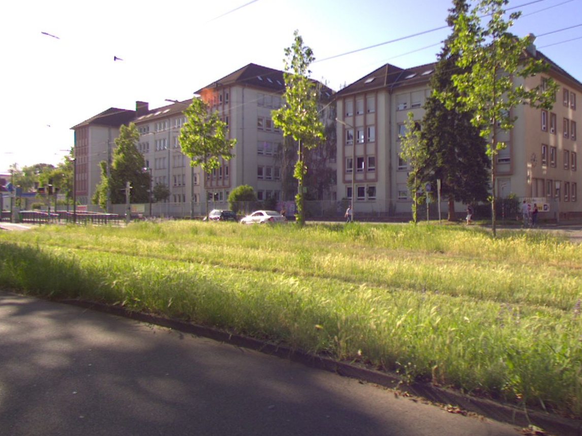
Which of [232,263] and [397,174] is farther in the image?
[397,174]

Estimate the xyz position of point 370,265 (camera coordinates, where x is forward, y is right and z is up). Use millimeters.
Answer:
(10611, 1696, -985)

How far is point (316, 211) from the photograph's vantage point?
5841 centimetres

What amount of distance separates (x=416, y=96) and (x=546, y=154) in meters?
14.6

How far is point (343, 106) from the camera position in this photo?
192 ft

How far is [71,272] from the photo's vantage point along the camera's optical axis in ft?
30.6

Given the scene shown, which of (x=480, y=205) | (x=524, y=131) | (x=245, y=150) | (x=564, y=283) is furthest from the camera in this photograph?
(x=245, y=150)

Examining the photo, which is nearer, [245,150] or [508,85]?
[508,85]

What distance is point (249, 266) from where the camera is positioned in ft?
38.5

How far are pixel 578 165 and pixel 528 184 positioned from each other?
46.8 feet

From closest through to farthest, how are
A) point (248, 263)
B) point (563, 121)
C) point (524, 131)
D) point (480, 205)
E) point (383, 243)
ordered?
point (248, 263)
point (383, 243)
point (524, 131)
point (480, 205)
point (563, 121)

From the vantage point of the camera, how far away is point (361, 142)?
187ft

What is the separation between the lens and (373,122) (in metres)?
55.2

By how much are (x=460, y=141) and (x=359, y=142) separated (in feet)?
81.7

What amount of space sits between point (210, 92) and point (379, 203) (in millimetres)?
30102

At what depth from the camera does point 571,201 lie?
50161mm

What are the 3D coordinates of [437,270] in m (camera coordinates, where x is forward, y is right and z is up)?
(9.16, 2.73, -0.96)

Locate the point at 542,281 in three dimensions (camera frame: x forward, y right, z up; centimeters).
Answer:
(762, 397, -98)

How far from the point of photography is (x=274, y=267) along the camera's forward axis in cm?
1096

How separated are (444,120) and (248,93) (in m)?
35.3

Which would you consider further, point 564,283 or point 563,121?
point 563,121

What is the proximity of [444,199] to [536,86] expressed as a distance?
31.6m

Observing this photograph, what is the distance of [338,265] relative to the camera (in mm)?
10294
